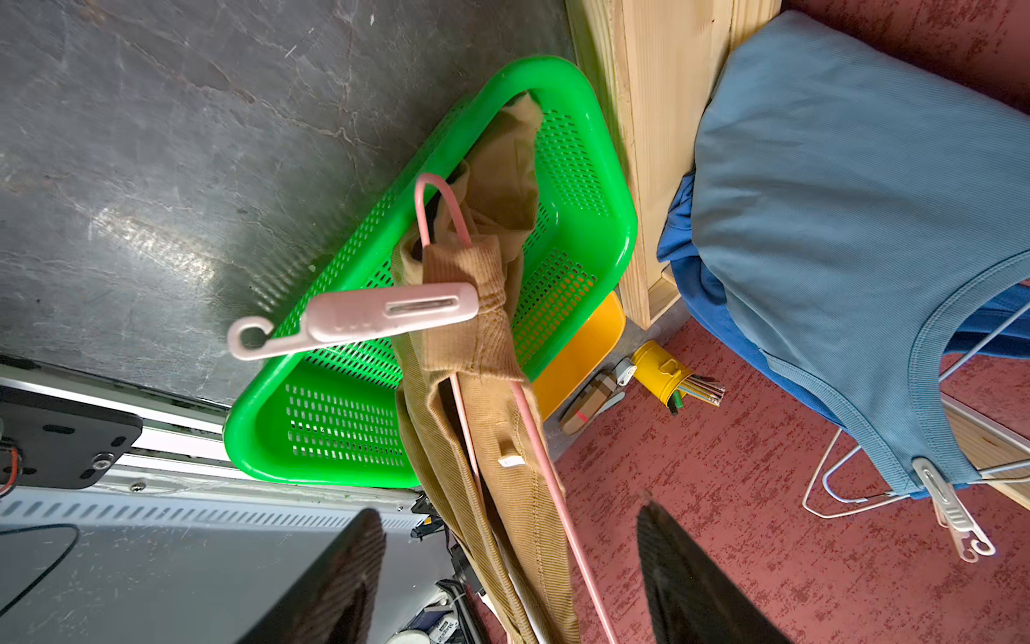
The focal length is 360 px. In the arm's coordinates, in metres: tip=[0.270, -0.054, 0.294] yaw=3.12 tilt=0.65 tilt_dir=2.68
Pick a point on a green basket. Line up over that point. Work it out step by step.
Green basket: pixel (313, 419)
Spot straight below the gripper: (294, 169)
Offset right in the image ≈ -0.064 m, ignoring height (the point only appears right of the landing spot because of the viewpoint)
Offset up in the image ≈ -0.193 m
Image right, in the arm's axes = (cos(yaw), sin(yaw)) = (cos(3.12), sin(3.12)) = (-1.000, 0.022)
Image up, in the arm's axes = (-sin(yaw), cos(yaw)) = (-0.022, -1.000)
Move = offset right · image right + offset up · image up = -0.064 · (-1.000, 0.022) + (-0.193) · (-0.022, -1.000) = (0.068, 0.192) m
New position = tip + move = (0.270, -0.054) + (0.068, 0.192) = (0.338, 0.138) m
Length of the move = √(0.068² + 0.192²) = 0.204 m
Lined up already (within 0.02 m)? 0.204 ≥ 0.02, so no
